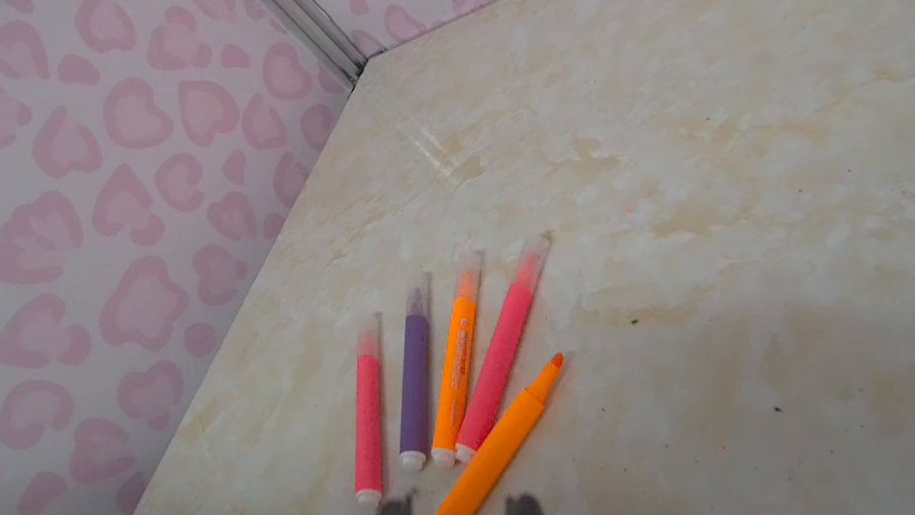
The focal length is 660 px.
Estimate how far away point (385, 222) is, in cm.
57.2
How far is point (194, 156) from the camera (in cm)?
74.0
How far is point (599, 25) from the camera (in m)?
0.535
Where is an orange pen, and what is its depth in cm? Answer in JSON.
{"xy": [453, 393], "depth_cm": 38.4}
